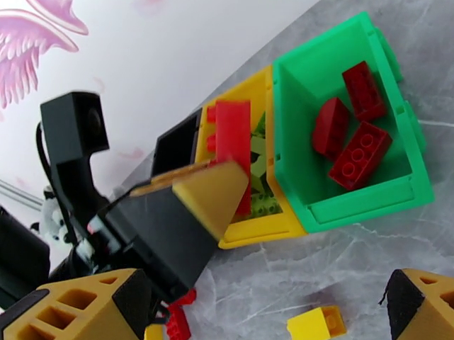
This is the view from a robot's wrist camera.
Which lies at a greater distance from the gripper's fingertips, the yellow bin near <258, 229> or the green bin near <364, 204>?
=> The yellow bin
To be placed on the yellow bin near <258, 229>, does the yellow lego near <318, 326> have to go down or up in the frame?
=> Up
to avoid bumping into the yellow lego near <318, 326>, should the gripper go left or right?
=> Left
